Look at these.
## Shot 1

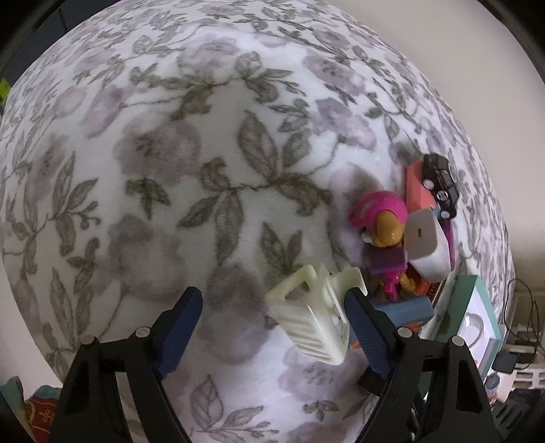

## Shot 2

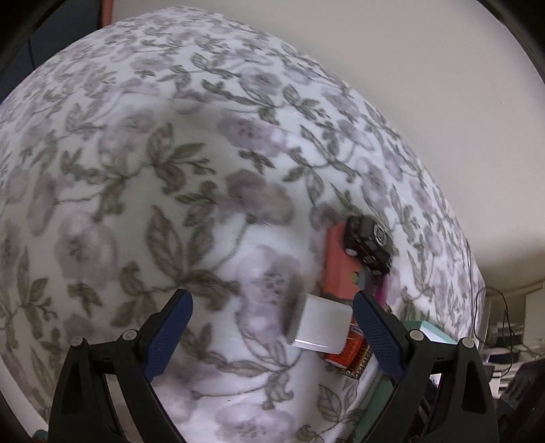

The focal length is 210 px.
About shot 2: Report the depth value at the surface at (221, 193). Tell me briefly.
17.1 cm.

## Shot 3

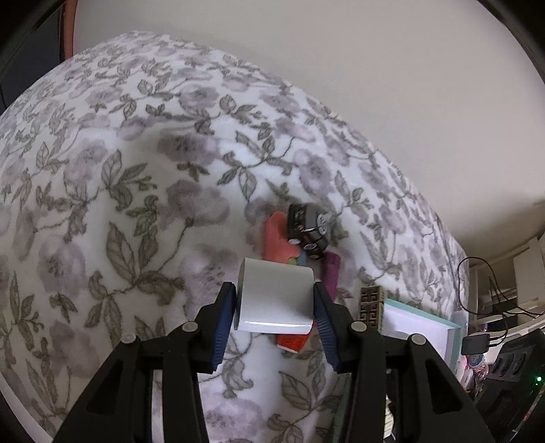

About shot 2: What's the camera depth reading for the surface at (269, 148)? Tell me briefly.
Roughly 20.0 cm from the viewpoint.

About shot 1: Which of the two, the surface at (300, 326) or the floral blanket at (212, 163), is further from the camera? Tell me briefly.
Looks like the floral blanket at (212, 163).

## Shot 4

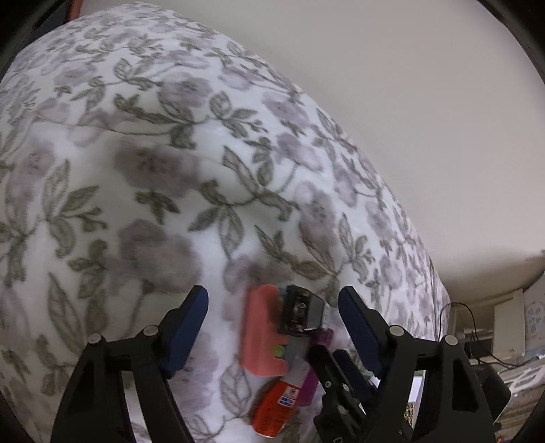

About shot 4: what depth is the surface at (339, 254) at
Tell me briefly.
About 21.9 cm from the camera.

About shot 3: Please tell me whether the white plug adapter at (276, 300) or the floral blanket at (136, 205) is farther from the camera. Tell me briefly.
That would be the floral blanket.

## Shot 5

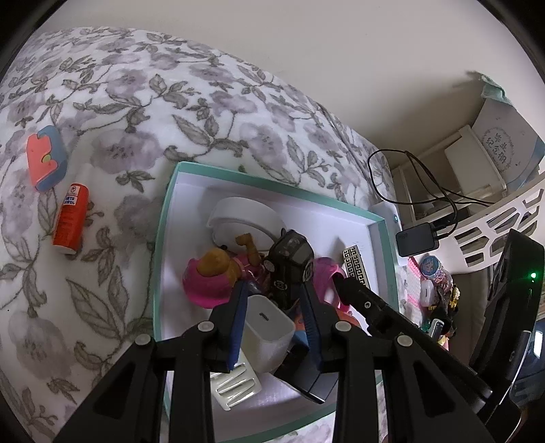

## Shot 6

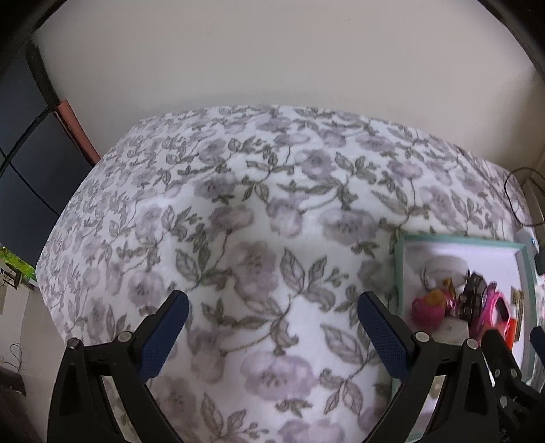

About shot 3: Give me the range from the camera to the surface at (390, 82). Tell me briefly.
26.4 cm or so.

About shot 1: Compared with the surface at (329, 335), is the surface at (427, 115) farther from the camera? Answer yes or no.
yes

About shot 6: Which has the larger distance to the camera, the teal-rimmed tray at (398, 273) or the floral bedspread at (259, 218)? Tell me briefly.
The floral bedspread, by depth.

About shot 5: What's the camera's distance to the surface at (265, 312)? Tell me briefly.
I'd estimate 12.9 cm.

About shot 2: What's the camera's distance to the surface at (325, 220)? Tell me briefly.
Estimated at 20.0 cm.

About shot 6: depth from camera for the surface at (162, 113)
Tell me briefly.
It's roughly 59.3 cm from the lens.

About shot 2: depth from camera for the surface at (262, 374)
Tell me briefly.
It's 14.2 cm away.

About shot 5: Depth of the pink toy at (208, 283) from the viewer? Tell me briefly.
It's 12.5 cm away.

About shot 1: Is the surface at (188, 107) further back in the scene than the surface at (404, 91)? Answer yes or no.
no

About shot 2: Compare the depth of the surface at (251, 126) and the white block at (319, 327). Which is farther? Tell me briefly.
The surface at (251, 126) is the more distant one.

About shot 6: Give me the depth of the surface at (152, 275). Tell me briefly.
Approximately 25.9 cm.

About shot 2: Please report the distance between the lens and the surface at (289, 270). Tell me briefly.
Approximately 17.4 cm.

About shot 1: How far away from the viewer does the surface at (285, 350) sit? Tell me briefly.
It's 12.6 cm away.

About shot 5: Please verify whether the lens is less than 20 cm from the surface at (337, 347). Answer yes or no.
yes

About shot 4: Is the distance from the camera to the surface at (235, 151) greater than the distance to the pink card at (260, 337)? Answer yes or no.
yes

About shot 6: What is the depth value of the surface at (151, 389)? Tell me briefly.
About 17.5 cm from the camera.

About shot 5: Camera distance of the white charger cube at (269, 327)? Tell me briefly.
11.8 cm from the camera.

